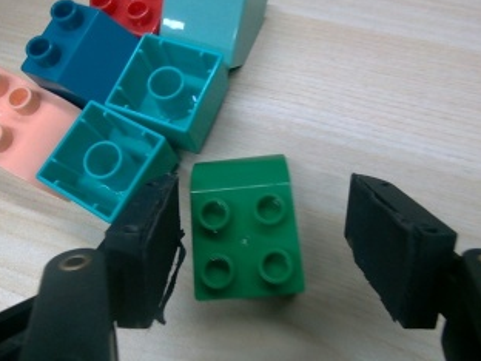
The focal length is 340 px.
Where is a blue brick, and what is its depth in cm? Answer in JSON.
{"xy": [84, 48], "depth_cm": 11.6}
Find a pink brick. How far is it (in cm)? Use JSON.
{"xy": [5, 118], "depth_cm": 12.0}
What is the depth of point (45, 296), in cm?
5.5
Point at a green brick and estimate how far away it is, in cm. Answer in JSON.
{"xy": [245, 226], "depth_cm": 10.5}
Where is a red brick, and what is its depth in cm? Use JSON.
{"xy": [125, 8], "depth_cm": 12.7}
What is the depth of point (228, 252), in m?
0.103
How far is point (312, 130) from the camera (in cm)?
12.9
